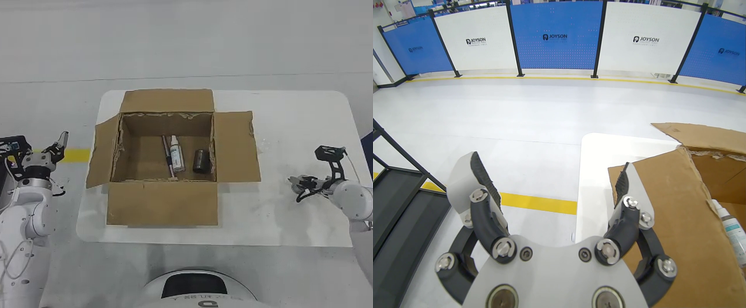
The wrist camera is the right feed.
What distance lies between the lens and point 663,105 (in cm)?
194.9

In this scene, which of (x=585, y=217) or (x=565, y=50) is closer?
(x=585, y=217)

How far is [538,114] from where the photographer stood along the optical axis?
1.824m

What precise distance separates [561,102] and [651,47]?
1.842m

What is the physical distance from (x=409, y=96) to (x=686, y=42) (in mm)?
4928

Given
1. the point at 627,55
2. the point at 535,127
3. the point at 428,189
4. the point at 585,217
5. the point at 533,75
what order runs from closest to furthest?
the point at 585,217 → the point at 428,189 → the point at 535,127 → the point at 627,55 → the point at 533,75

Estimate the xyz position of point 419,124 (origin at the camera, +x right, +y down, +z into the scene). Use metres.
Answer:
(-1.781, -0.434, 1.746)

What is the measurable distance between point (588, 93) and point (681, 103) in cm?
140.7

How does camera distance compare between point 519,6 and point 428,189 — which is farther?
point 519,6

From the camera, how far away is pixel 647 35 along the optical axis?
207.3 cm

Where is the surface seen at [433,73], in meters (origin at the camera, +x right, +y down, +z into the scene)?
(-2.773, -1.934, 2.991)

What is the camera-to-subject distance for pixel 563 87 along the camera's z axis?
2367mm

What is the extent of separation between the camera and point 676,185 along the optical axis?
0.192 meters

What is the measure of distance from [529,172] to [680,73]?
3267 mm

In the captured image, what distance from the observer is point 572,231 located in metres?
0.927

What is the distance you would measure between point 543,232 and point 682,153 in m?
0.918

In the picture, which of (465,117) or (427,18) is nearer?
(465,117)

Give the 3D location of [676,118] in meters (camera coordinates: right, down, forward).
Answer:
(1.603, -0.505, 1.745)

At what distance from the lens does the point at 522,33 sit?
2285 millimetres

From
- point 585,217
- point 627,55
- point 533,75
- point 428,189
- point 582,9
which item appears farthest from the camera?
point 533,75

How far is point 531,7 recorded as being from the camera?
6.590ft

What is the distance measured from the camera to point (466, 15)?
2.163 metres

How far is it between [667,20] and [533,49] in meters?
2.187
